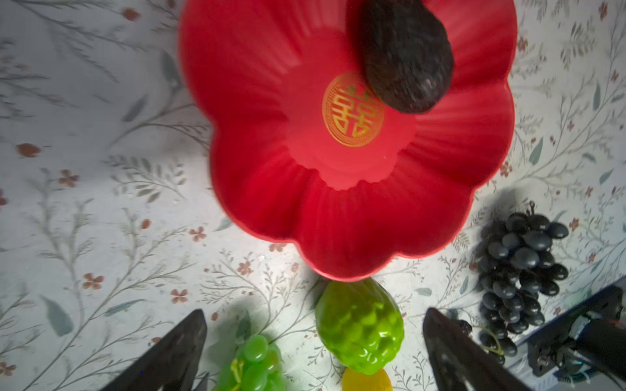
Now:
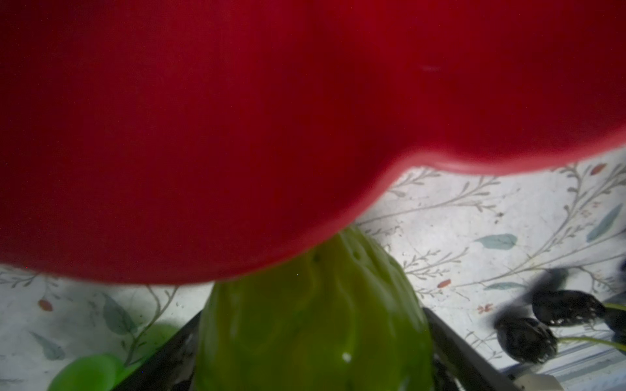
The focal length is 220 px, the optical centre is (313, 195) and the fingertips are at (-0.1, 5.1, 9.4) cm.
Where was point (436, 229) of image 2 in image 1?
[398, 283]
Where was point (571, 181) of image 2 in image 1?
[446, 264]
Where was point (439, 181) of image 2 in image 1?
[398, 261]
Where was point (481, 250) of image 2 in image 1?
[417, 296]
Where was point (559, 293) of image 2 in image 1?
[455, 321]
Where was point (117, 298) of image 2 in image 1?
[251, 314]
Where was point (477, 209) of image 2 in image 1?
[413, 275]
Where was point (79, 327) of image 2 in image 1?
[221, 334]
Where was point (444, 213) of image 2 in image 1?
[401, 275]
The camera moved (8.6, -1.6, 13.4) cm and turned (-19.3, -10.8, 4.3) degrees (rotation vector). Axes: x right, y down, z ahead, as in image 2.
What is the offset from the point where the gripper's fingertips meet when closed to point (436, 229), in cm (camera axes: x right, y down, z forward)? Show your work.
Match in image 1: (398, 283)
Lens distortion: small, but non-square pixels can throw off triangulation
Estimated depth ≈ 11.0 cm
Right of the camera = (x - centre x) · depth / focal length = (436 - 313) · 11.0 / 220 = 6.2 cm
Down from the camera = (y - centre y) · depth / focal length = (229 - 195) · 11.0 / 220 = 1.7 cm
From the fingertips = (right, down, depth) - fingertips = (6.2, 1.7, 11.0) - (-0.1, 5.1, 9.4) = (6.3, -3.4, 1.6) cm
Between the fingers? no
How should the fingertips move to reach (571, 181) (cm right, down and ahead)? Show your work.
Match in image 1: (446, 264)
Lens distortion: small
With the camera's turn undone = (446, 264) rotated by (19.3, 10.8, -4.3) degrees = (506, 179)
Disparity in x = 506 - 571 = -65 px
Pixels from centre = 506 - 313 = 193 px
Depth = (focal length · move right - pixels from centre · move ahead) / disparity = (220 · 8.6 - 193 · 13.4) / (-65) = (1892 - 2586.2) / (-65) = -694.2 / (-65) = 10.7 cm
Right of the camera = (x - centre x) · depth / focal length = (571 - 313) · 10.7 / 220 = 12.5 cm
Down from the camera = (y - centre y) · depth / focal length = (181 - 195) · 10.7 / 220 = -0.7 cm
From the fingertips = (right, down, depth) - fingertips = (12.5, -0.7, 10.7) - (-0.1, 5.1, 9.4) = (12.6, -5.8, 1.3) cm
Between the fingers? no
